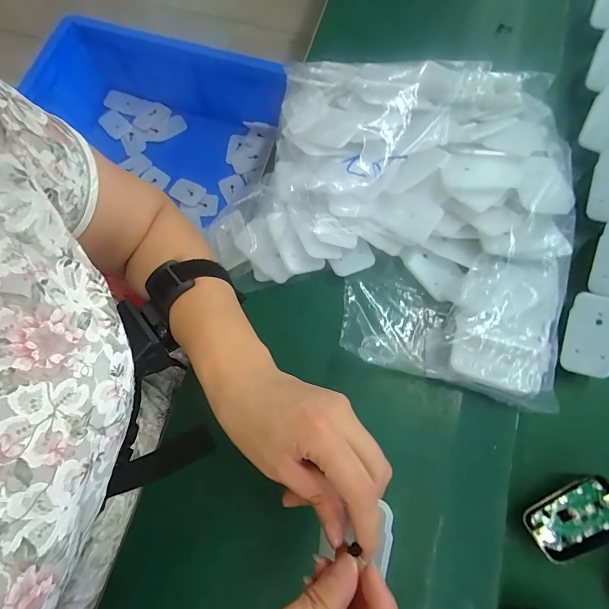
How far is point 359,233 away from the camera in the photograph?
13.30 inches

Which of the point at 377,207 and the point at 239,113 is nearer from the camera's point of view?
the point at 377,207

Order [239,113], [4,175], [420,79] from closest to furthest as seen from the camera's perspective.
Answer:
1. [4,175]
2. [420,79]
3. [239,113]

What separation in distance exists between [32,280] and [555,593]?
42.4 centimetres

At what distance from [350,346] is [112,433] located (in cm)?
19.7

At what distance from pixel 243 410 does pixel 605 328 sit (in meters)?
0.307

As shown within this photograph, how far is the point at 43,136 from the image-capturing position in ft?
0.676

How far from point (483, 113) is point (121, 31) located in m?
0.599

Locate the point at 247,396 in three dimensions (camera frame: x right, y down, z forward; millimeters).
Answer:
(-34, 55, 216)

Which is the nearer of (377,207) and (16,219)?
(16,219)

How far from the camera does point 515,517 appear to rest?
303mm

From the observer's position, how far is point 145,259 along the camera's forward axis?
30.2cm

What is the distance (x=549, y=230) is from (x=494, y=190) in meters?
0.060

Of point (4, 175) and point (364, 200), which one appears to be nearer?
point (4, 175)

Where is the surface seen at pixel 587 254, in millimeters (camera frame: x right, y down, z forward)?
(280, -49, 354)

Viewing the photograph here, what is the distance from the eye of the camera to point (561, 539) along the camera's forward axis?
27.5 centimetres

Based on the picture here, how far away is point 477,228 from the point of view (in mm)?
331

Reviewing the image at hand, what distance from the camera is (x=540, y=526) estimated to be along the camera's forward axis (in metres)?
0.279

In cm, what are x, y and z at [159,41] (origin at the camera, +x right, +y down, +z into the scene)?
(-24.0, -43.5, 59.3)

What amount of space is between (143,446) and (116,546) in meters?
0.079

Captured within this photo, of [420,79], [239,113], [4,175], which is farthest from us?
[239,113]

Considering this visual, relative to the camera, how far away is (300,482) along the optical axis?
0.680ft

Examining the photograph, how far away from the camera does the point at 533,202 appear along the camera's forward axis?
0.301m
